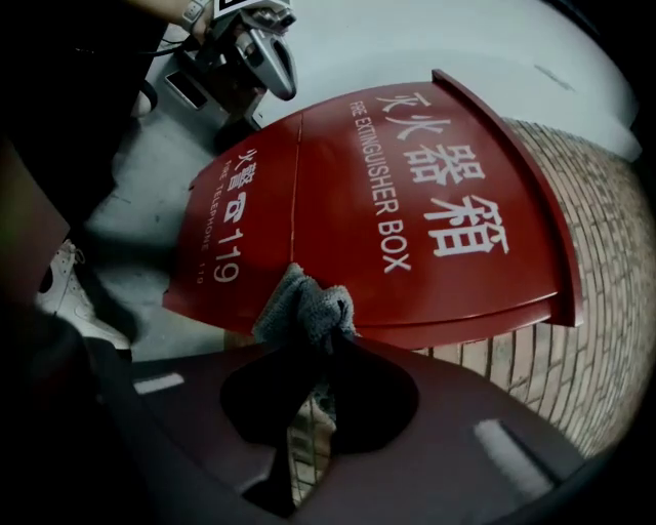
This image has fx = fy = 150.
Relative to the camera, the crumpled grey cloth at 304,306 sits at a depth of 103 mm.
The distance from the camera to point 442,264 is 90 mm.
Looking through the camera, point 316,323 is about 94 mm away.
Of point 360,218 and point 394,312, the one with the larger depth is point 360,218.
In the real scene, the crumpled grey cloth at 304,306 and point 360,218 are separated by 78 mm, point to point.
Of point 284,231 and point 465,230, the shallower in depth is point 465,230.
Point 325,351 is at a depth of 90 mm.
